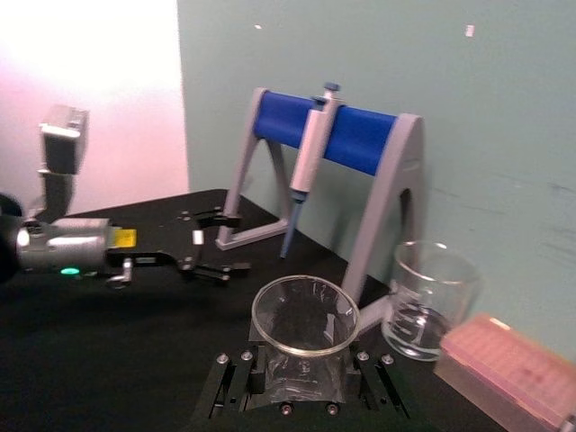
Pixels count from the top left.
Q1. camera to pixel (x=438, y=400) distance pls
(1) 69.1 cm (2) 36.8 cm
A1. (2) 36.8 cm

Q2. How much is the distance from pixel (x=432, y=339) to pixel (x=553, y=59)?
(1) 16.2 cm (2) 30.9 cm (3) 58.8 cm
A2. (2) 30.9 cm

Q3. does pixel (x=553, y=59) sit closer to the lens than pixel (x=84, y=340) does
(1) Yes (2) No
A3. (1) Yes

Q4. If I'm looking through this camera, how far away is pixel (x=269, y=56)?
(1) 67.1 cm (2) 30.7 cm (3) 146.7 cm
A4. (1) 67.1 cm

